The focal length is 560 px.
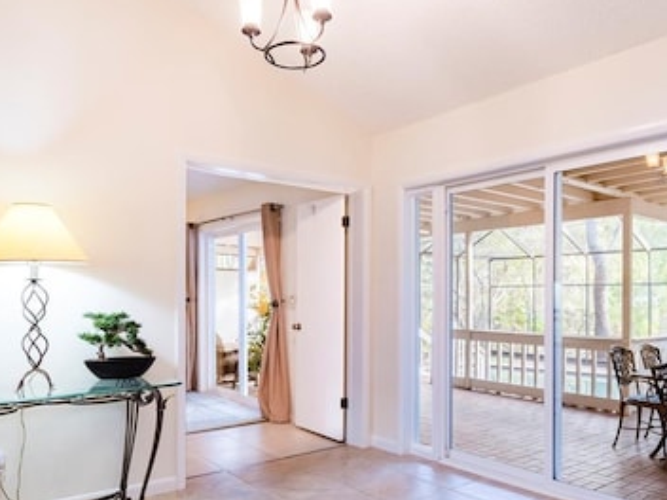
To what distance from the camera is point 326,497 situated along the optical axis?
3343 millimetres

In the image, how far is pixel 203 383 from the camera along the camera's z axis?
276 inches

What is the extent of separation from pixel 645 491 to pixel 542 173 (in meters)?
2.08

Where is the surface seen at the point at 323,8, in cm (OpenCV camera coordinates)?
(-4, -93, 227)

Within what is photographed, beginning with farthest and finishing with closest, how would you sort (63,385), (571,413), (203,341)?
(203,341) > (571,413) > (63,385)

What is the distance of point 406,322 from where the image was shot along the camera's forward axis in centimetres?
430

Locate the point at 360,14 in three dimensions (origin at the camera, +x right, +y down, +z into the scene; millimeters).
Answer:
(168, -1368, 3409)

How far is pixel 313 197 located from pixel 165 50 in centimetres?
189

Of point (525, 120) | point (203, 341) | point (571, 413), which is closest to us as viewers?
point (525, 120)

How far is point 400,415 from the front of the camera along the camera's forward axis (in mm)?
4265

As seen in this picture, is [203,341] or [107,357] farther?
[203,341]

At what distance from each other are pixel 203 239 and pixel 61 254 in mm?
4304

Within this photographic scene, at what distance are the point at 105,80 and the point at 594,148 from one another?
2.88 m

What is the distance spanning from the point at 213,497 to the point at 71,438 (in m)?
0.91

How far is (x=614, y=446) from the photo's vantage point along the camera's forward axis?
13.8 feet

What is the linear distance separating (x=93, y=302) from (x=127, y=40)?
5.23 feet

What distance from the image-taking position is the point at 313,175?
433cm

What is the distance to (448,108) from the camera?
4.03 meters

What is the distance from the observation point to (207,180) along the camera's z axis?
6.14 meters

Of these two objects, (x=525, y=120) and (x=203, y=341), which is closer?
(x=525, y=120)

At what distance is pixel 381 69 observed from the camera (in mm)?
3839

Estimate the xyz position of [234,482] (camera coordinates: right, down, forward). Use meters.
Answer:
(-0.67, 1.57, 3.65)
